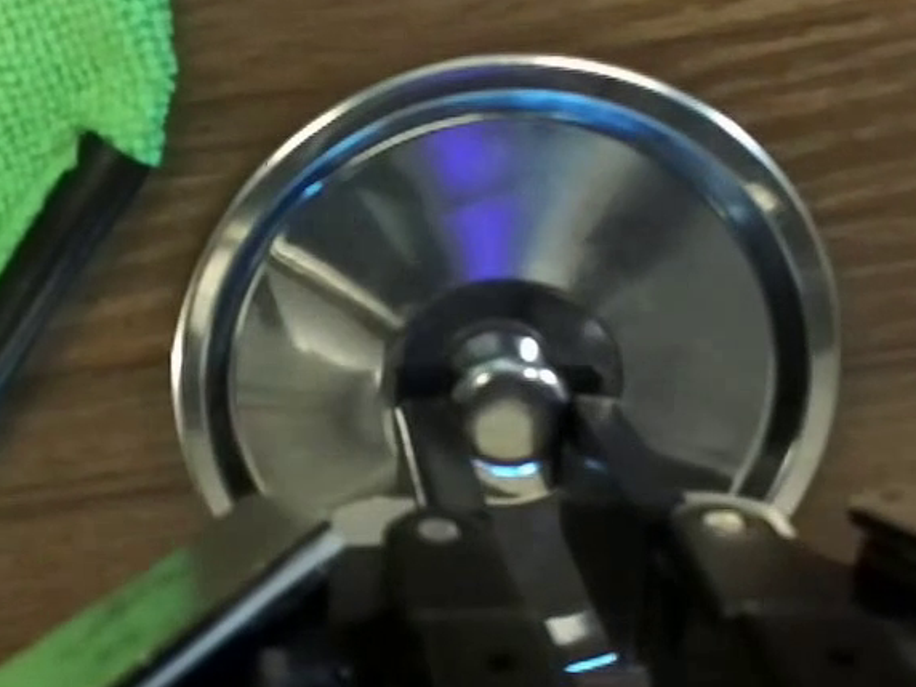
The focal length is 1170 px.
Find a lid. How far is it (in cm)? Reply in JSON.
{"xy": [665, 241], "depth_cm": 17.2}
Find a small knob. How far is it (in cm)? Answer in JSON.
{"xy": [511, 405], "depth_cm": 16.9}
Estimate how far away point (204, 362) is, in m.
0.181
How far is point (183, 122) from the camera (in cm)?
17.1
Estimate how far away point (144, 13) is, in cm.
16.5
